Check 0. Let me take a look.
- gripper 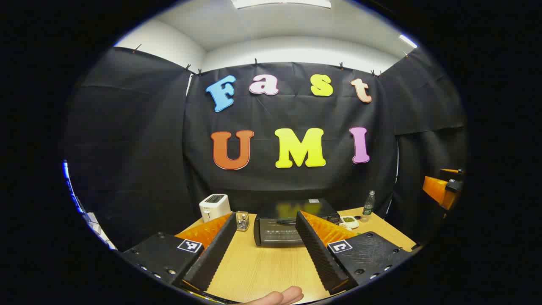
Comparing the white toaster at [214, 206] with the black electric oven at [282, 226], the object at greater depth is the white toaster.
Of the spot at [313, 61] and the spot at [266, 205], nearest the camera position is the spot at [266, 205].
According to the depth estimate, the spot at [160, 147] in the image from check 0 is 651 mm from the camera.
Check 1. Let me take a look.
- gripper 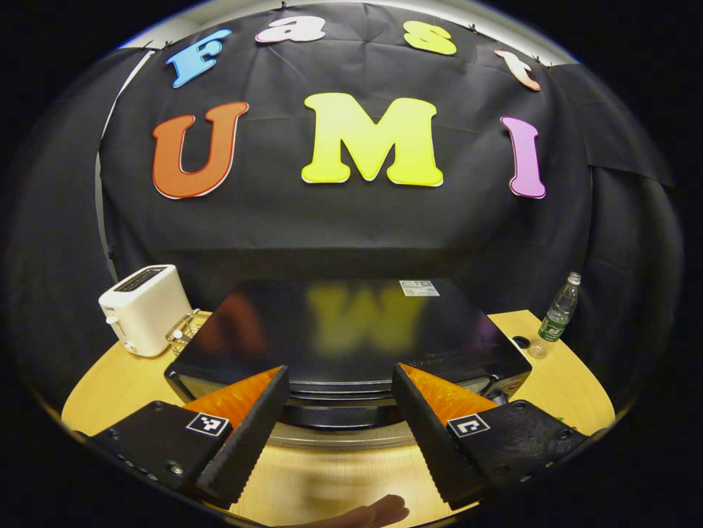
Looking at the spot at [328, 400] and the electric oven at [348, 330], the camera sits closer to the spot at [328, 400].
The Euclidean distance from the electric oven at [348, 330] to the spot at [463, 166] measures 495 mm.
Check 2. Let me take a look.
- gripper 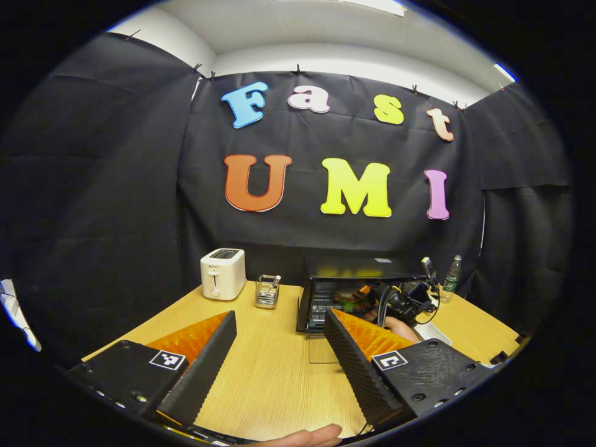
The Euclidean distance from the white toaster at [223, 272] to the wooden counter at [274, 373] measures 351 mm.
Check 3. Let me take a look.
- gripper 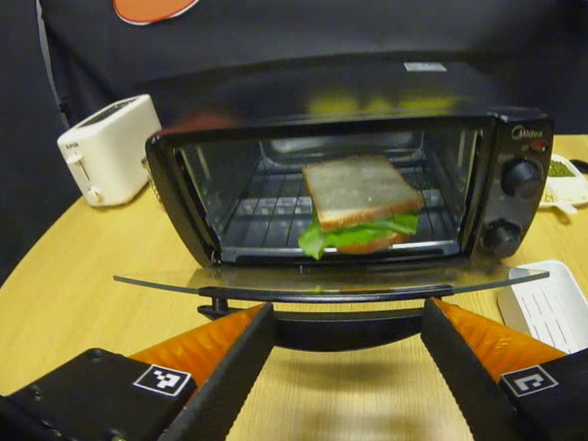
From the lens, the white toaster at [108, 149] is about 423 mm away.
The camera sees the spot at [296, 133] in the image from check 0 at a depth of 839 mm.
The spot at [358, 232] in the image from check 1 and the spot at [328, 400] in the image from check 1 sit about 404 mm from each other.
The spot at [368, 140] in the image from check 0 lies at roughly 765 mm from the camera.
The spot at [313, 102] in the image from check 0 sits 845 mm from the camera.
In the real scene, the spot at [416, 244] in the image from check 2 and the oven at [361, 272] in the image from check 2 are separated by 542 mm, point to point.
